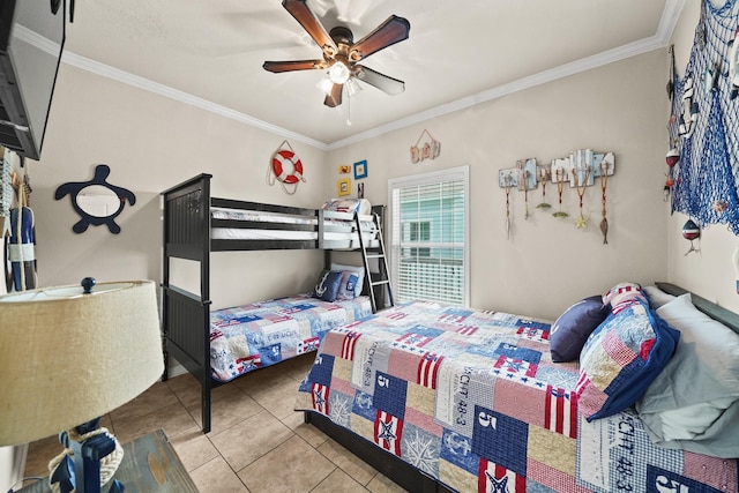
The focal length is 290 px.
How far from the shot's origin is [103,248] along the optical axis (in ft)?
8.05

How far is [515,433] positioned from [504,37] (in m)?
2.45

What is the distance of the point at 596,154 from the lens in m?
2.29

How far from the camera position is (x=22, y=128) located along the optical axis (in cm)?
82

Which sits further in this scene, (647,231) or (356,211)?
(356,211)

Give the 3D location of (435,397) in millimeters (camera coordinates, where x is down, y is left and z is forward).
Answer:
(774, -340, 1492)

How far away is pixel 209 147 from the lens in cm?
306

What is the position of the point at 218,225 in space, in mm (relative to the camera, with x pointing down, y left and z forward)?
(-158, 1146, 2217)

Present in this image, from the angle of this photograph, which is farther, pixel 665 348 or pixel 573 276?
pixel 573 276

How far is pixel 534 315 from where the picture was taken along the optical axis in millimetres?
2604

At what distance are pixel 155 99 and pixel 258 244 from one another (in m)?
1.70

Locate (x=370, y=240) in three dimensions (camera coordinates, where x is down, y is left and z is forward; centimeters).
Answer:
(-7, -1, 352)

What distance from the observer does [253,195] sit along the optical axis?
3396 millimetres

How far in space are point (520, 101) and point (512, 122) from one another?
193 mm

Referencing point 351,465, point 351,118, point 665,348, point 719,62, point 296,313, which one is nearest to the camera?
point 665,348

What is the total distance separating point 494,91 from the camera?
9.05 feet

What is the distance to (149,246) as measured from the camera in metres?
2.70

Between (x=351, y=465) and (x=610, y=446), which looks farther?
(x=351, y=465)

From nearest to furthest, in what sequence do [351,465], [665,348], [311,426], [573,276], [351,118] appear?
[665,348], [351,465], [311,426], [573,276], [351,118]

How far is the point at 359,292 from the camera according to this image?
3.56 metres

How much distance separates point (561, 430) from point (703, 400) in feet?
1.50

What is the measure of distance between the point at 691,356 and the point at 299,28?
2600 millimetres

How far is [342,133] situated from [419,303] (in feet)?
7.85
